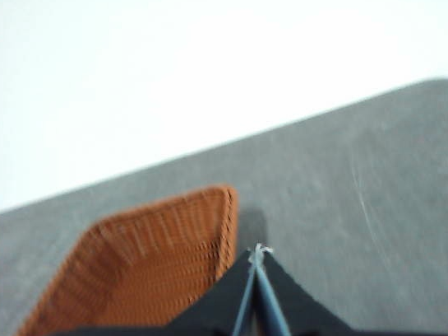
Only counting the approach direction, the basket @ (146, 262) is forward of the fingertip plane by 10.9 inches.
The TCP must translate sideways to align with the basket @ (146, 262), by 5.4 inches to the left.
